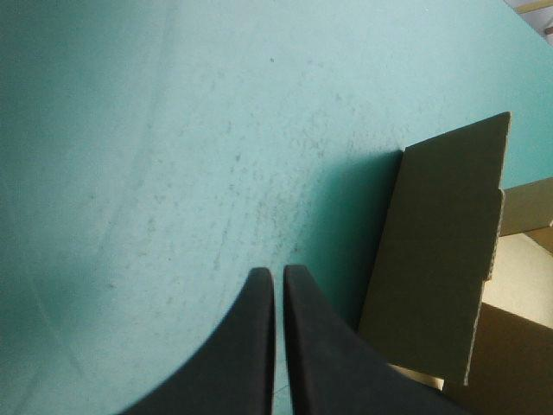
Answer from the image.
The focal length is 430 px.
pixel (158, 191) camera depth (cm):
26.0
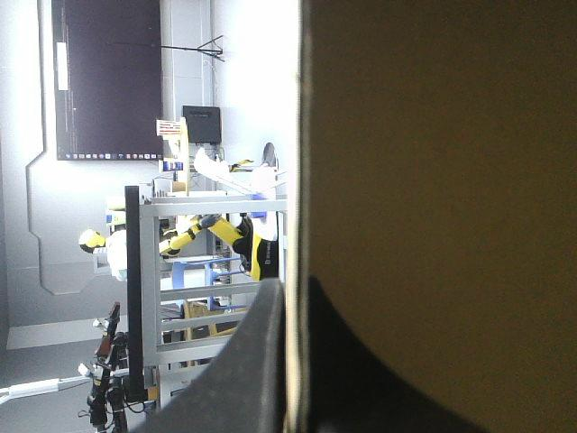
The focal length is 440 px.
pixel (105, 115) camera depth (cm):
505.5
